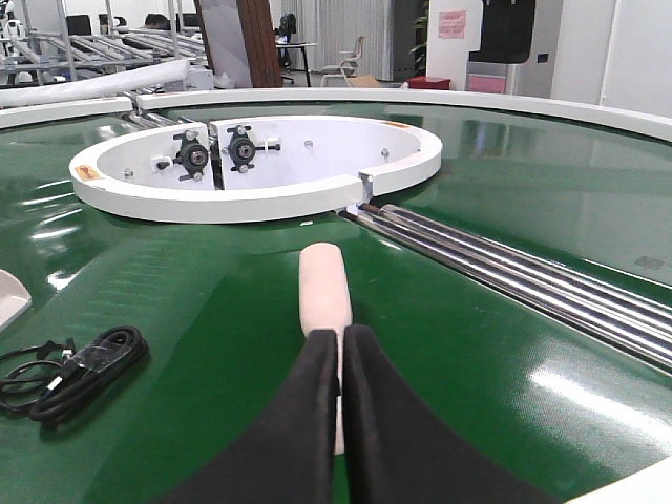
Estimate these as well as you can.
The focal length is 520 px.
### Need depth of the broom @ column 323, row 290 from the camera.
39.9 cm

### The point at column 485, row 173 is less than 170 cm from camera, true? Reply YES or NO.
YES

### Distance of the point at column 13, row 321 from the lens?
47.4 cm

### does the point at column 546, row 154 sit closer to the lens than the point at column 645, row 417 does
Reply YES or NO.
NO

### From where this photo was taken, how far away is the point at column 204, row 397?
37.7 cm

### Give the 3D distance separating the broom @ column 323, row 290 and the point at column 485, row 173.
58.2 cm

